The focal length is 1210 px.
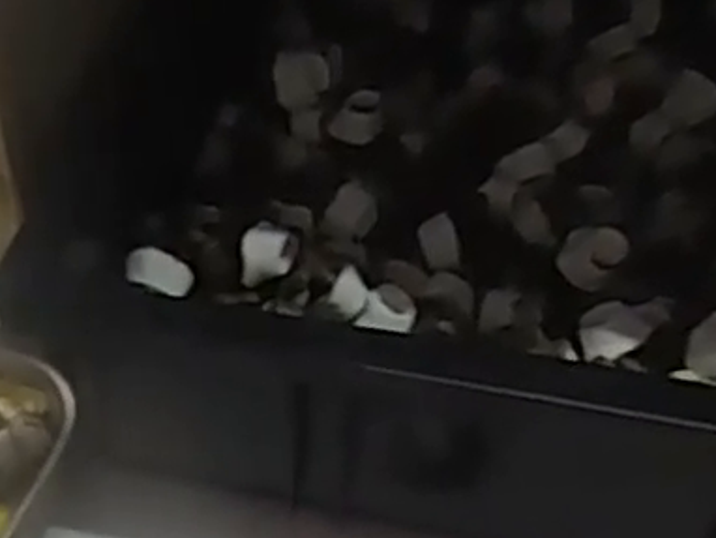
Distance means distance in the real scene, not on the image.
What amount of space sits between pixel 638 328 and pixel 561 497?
0.068 m

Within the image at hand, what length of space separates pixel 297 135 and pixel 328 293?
10.0 centimetres

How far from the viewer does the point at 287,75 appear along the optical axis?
18.44 inches

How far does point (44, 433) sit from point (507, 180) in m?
0.196

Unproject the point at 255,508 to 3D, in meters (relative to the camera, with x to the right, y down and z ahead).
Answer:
(-0.036, 0.084, 0.417)

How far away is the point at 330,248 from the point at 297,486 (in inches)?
3.34

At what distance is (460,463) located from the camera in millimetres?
421

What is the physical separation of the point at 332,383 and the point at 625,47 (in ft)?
0.676

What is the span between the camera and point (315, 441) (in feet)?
1.353

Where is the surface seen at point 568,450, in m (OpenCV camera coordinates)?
(0.071, 0.062, 0.419)

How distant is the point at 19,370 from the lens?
442mm

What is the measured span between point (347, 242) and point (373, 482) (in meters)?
0.085

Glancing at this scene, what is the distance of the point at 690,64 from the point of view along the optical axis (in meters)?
0.522

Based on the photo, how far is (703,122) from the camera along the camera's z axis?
1.670 feet

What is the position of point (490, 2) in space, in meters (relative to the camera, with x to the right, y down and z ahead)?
(0.056, -0.114, 0.551)

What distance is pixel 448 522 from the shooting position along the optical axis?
425mm

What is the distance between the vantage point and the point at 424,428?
417 mm

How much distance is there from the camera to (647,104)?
519 millimetres
